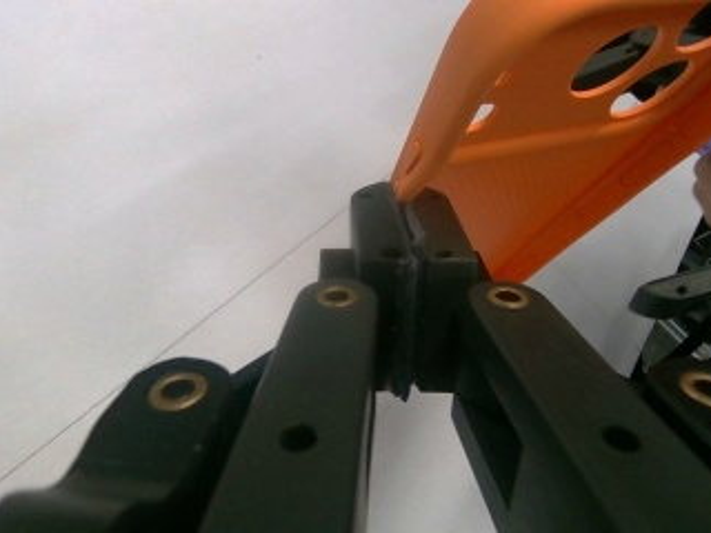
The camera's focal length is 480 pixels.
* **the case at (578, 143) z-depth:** 129 mm
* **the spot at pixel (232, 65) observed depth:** 297 mm
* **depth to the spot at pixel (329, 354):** 67 mm
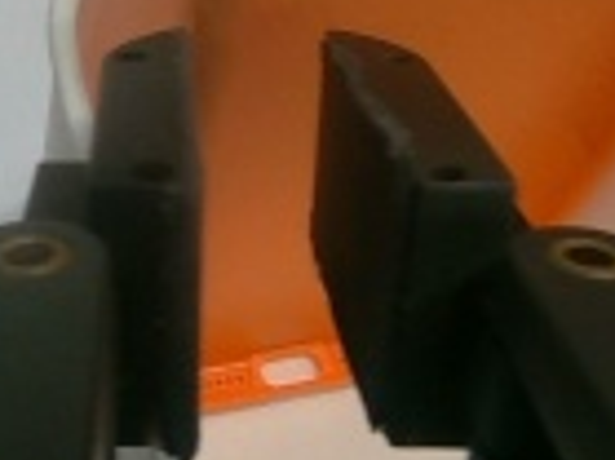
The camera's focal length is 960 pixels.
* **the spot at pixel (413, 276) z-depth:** 84 mm
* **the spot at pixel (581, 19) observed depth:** 133 mm
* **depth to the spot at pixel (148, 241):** 83 mm
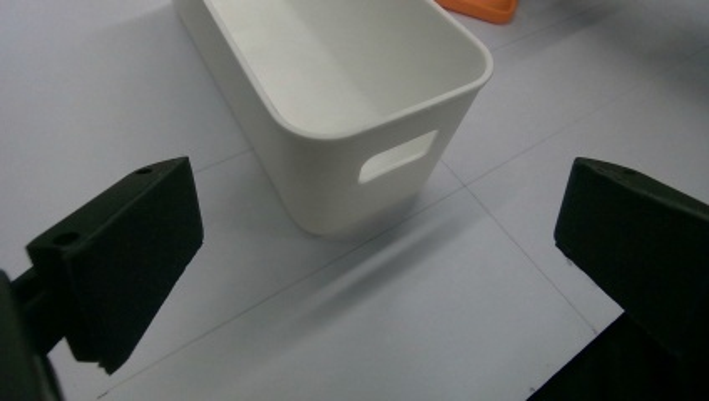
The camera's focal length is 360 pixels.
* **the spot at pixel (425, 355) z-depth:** 178 mm
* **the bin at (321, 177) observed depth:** 145 mm
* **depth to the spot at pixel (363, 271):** 198 mm
